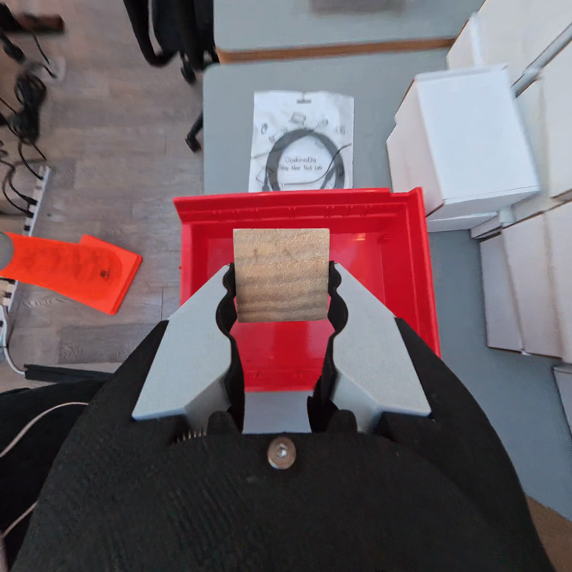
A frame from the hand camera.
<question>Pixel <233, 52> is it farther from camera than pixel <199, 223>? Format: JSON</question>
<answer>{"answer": true}</answer>
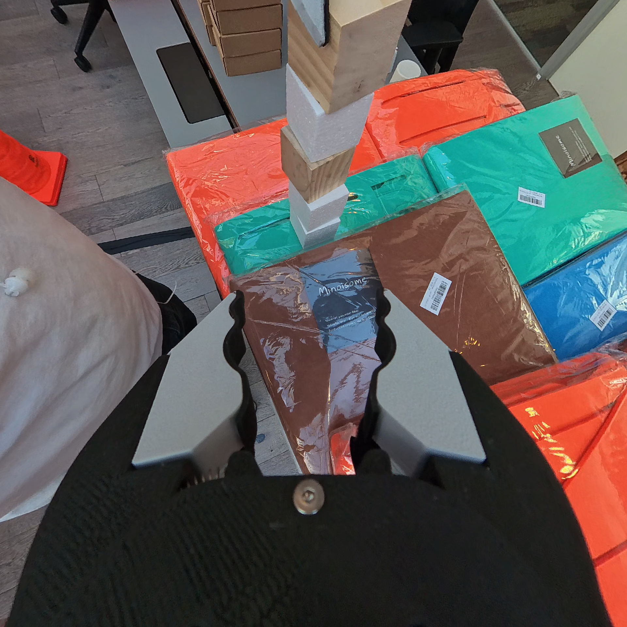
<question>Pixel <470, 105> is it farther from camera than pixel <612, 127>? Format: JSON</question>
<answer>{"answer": false}</answer>
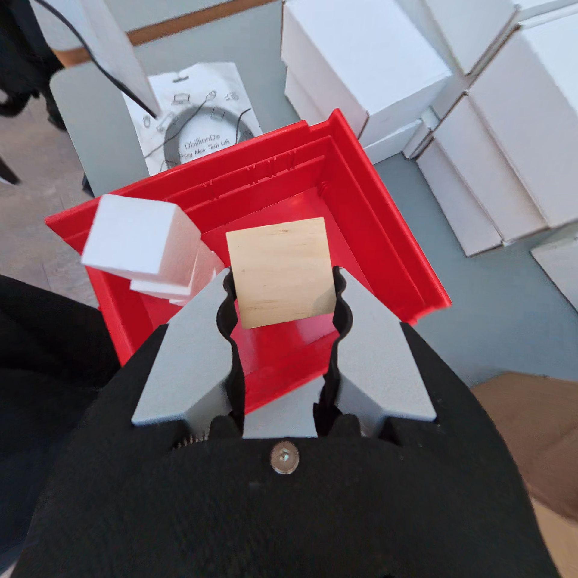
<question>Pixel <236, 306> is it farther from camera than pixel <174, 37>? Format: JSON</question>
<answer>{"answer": false}</answer>
